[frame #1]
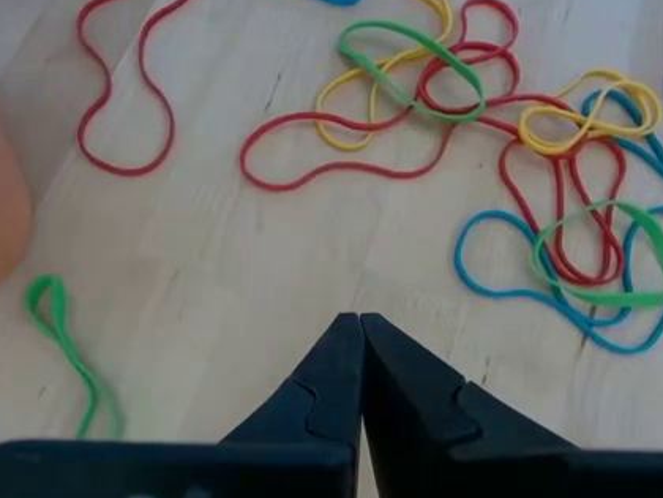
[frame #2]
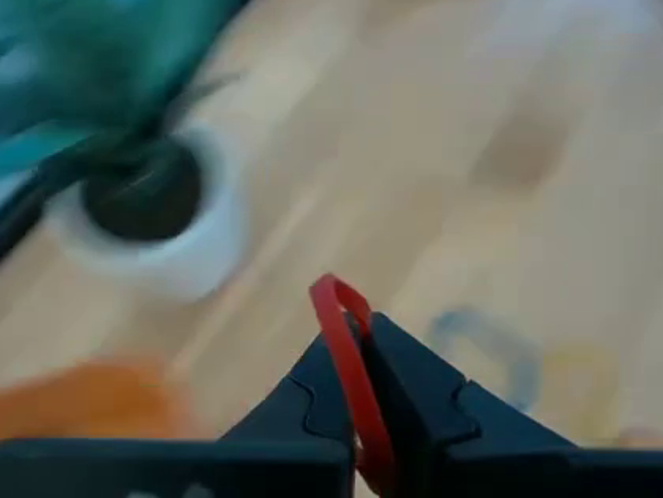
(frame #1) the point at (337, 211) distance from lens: 22.6 cm
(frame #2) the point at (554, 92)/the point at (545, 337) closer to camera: the point at (545, 337)
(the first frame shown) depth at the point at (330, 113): 24.0 cm
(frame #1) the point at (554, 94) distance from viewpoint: 25.7 cm
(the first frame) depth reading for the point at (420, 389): 7.2 cm
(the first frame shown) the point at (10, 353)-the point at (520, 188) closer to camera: the point at (10, 353)
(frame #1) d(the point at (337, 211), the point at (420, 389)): 15.8 cm
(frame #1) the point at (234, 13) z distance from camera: 25.0 cm
